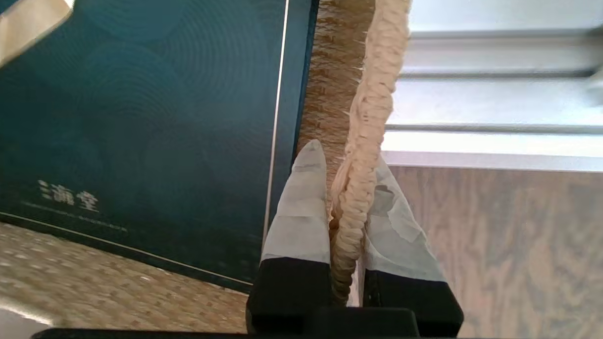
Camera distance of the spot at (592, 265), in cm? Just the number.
31.7

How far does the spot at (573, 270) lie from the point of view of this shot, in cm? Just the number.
32.1

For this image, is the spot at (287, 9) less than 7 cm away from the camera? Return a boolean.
false

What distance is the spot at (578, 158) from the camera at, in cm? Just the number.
24.7

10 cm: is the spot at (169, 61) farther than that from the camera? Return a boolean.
true

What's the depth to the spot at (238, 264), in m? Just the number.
0.193

